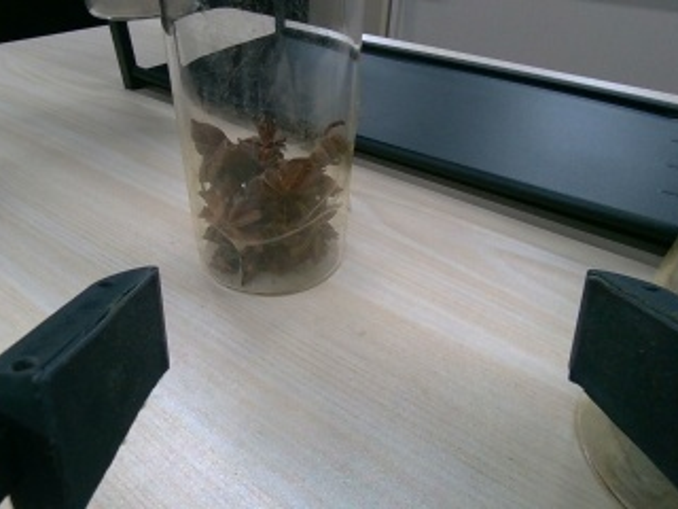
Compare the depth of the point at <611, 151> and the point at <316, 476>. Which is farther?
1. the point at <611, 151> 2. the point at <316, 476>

1.

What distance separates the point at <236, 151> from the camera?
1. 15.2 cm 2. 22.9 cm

1.

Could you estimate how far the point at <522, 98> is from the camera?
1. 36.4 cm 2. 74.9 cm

1.

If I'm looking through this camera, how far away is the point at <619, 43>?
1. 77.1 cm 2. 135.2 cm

2.

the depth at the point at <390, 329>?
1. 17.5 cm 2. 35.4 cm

1.

